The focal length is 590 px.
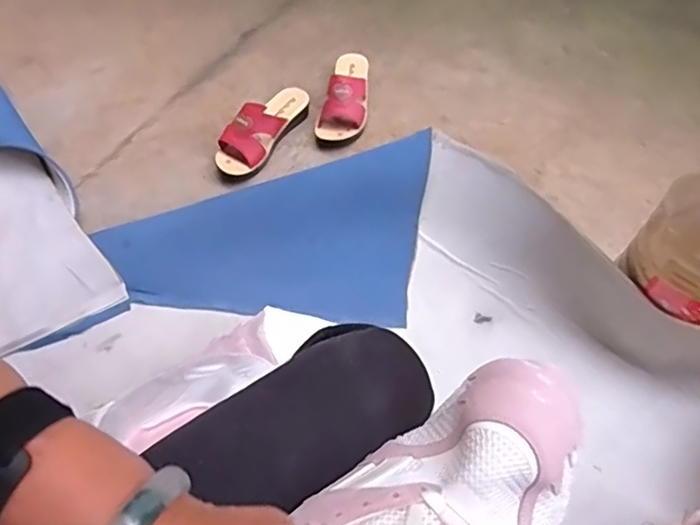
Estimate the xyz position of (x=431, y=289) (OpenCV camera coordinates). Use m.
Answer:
(0.125, 0.041, 0.908)

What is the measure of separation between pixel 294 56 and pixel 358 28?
148 millimetres

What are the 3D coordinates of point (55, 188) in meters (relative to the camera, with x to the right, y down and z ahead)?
(-0.486, -0.121, 0.972)

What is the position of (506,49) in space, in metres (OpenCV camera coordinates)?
(0.316, -0.429, 1.188)

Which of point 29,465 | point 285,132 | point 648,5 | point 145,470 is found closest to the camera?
point 29,465

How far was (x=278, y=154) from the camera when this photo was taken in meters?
1.055

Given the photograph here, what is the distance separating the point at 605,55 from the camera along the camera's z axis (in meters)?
1.230

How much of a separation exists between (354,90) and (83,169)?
50.1 cm

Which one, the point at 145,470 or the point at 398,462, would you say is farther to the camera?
the point at 398,462

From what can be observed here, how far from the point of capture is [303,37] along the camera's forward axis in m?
1.238

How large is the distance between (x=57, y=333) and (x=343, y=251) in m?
0.445

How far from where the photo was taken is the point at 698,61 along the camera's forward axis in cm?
122.4

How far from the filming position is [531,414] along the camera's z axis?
34.7 centimetres

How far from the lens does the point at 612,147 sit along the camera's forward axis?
1065mm

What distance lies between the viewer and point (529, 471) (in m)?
0.336

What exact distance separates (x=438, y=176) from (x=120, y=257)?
52.1cm

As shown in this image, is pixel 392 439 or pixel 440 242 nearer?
pixel 392 439

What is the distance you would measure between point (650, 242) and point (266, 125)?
0.635m

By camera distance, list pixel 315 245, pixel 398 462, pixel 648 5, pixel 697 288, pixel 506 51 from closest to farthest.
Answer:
1. pixel 398 462
2. pixel 697 288
3. pixel 315 245
4. pixel 506 51
5. pixel 648 5

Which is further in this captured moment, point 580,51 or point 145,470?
point 580,51

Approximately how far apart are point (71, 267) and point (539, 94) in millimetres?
890

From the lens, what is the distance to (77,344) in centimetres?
87.1

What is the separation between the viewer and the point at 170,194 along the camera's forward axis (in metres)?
1.004
